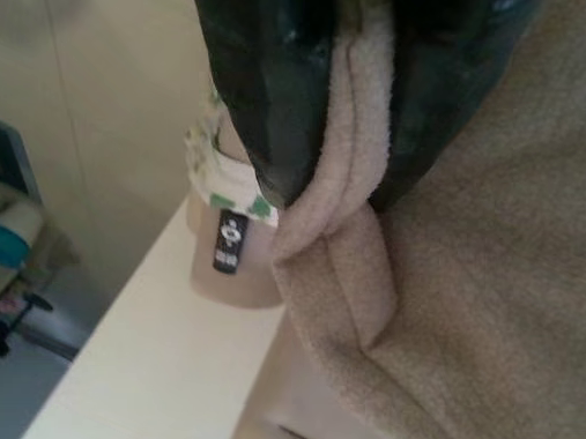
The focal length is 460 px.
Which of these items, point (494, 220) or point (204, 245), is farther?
point (204, 245)

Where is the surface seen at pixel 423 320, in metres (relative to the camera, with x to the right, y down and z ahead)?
(0.026, 0.020, 0.091)

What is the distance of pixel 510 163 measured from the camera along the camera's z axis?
0.090m

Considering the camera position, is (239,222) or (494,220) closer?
(494,220)

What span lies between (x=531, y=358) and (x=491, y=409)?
11 mm

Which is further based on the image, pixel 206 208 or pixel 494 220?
pixel 206 208

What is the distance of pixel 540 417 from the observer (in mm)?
78

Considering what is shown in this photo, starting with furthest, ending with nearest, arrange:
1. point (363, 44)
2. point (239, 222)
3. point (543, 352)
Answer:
point (239, 222) > point (543, 352) > point (363, 44)

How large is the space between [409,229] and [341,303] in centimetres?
2.3

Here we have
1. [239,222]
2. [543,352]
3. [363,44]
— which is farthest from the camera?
[239,222]

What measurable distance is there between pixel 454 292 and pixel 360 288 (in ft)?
0.068

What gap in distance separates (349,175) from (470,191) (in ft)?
0.122

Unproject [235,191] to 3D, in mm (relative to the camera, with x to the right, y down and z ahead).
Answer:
(-75, -37, 630)

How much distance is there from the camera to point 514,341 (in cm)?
8.3

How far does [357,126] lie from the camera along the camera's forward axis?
0.200ft

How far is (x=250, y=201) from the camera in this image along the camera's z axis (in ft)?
2.092

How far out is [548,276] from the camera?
0.274 feet

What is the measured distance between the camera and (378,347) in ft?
0.292

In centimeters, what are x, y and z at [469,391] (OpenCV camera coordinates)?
(3.3, 3.2, 8.4)

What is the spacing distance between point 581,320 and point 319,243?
47 mm

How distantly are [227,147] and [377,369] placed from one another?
1.764ft

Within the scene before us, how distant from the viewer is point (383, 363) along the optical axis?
0.088m

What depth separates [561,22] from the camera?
3.48 inches
